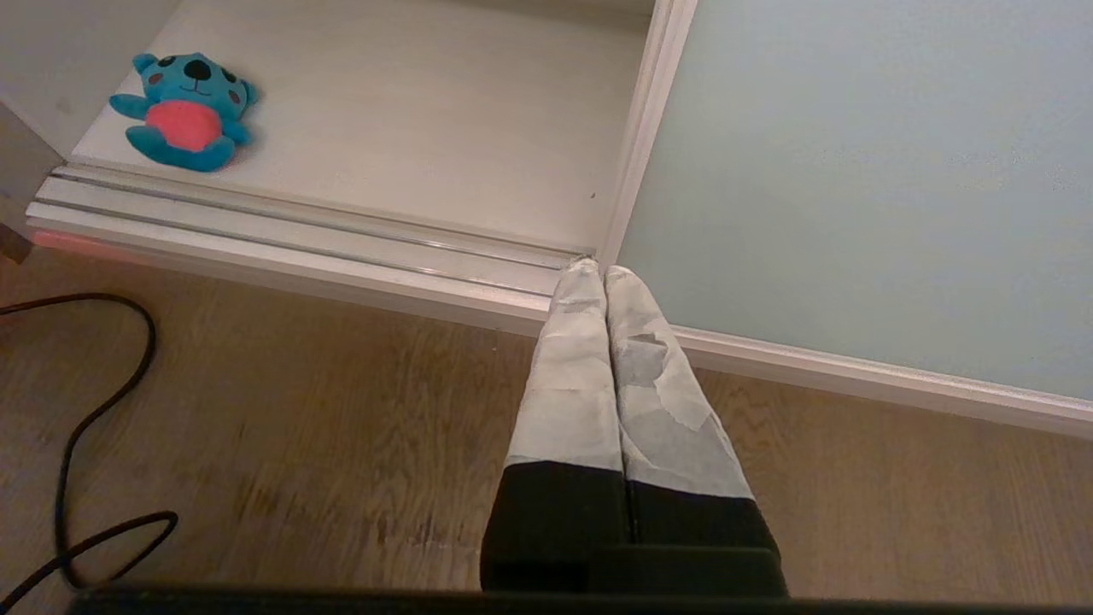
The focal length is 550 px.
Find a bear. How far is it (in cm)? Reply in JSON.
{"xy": [183, 116], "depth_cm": 69.5}
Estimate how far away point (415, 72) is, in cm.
84.4
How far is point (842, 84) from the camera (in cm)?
35.2
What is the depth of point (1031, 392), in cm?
70.7
